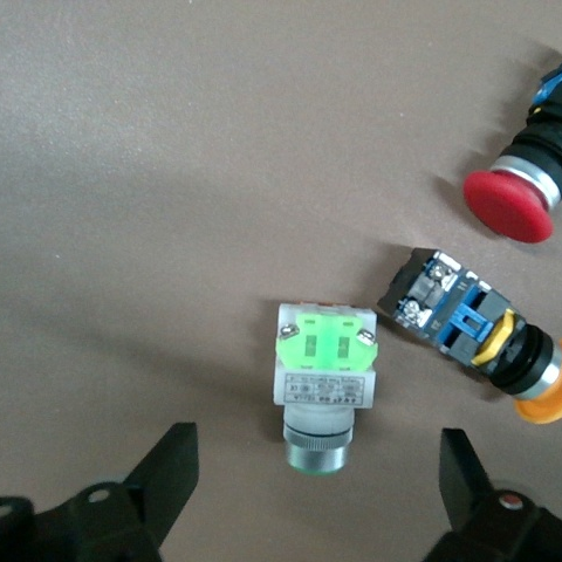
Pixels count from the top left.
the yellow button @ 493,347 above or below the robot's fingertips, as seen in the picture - Above
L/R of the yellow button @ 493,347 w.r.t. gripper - Right
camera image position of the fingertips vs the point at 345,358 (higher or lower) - Lower
